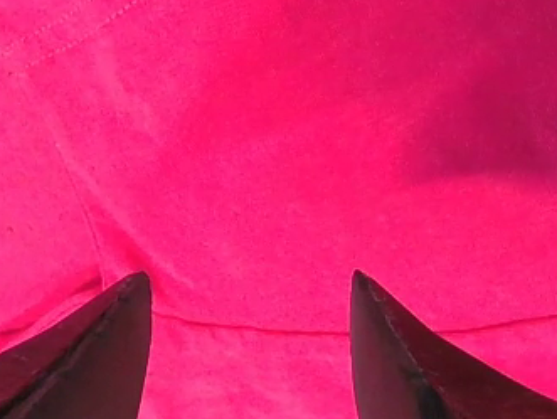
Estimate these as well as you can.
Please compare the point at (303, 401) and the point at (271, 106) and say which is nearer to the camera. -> The point at (271, 106)
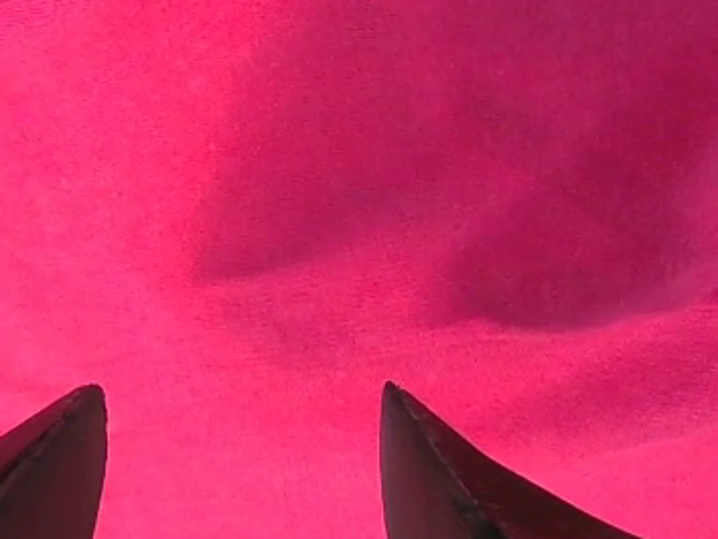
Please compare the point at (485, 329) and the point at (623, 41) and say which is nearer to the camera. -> The point at (623, 41)
